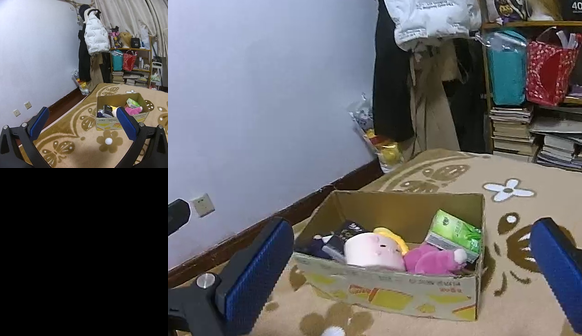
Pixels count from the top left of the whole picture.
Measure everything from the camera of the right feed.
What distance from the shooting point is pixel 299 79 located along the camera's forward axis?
4.090ft

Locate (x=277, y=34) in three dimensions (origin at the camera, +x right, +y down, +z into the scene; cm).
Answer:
(-46.2, -58.5, 111.9)

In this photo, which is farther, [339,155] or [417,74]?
[339,155]

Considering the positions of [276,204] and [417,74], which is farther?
[276,204]

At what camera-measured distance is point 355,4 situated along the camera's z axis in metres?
1.302

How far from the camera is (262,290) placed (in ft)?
0.275

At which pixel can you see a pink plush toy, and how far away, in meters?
[431,259], 0.339 meters

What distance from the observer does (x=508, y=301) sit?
0.326 meters

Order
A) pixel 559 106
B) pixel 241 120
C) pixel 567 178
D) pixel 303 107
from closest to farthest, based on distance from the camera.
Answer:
pixel 567 178 → pixel 559 106 → pixel 241 120 → pixel 303 107

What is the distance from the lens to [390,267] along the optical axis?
333 millimetres

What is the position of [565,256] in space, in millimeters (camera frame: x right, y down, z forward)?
(61, 31, 74)

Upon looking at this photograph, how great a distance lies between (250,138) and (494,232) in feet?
3.574

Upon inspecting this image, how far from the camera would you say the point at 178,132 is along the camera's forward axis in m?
0.971

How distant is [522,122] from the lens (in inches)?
43.95

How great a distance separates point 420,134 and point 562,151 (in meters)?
0.693

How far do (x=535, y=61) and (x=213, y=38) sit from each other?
1330mm

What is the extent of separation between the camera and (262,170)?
1252 millimetres

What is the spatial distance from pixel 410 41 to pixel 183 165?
1.072 metres
